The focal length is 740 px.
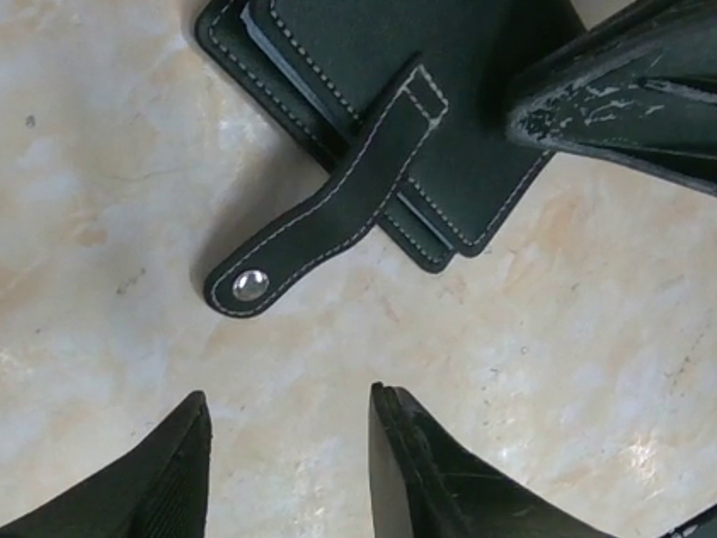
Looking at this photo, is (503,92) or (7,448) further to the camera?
(503,92)

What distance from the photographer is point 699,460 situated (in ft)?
1.14

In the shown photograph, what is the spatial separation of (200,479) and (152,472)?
25mm

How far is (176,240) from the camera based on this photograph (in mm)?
183

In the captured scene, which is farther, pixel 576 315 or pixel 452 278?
pixel 576 315

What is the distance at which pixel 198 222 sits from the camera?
0.18 m

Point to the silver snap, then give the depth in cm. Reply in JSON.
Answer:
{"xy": [247, 286], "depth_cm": 19.1}

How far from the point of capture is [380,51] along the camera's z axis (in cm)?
18.2

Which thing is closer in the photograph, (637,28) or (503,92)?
(637,28)

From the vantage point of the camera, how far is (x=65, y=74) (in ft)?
0.52

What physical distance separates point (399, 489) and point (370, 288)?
0.12m

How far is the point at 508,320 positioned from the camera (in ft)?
0.83

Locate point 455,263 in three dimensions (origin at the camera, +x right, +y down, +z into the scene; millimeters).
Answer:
(30, -2, 234)

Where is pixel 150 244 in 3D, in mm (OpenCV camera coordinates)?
(-52, -6, 180)

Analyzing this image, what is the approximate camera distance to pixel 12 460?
6.98 inches

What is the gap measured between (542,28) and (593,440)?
16.9cm

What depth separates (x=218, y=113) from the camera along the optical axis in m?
0.18

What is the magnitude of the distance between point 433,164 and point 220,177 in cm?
5.7
